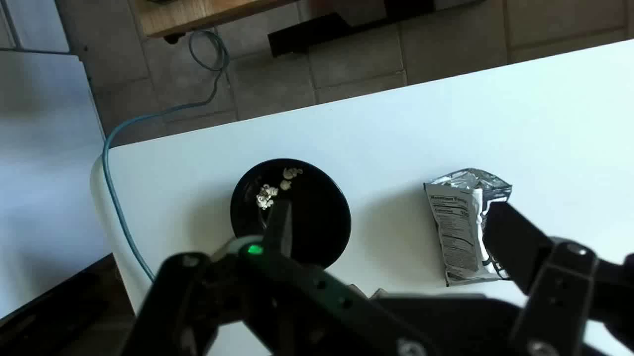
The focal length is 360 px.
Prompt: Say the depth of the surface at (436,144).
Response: 0.505 meters.

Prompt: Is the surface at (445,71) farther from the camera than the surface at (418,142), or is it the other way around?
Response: The surface at (445,71).

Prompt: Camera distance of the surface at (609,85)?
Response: 0.442 meters.

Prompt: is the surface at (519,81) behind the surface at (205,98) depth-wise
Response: Nope.

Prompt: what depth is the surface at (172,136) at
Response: 0.591 meters.

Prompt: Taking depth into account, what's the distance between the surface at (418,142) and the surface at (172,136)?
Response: 0.387 meters.

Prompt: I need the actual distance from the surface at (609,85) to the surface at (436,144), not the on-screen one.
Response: 0.211 meters.

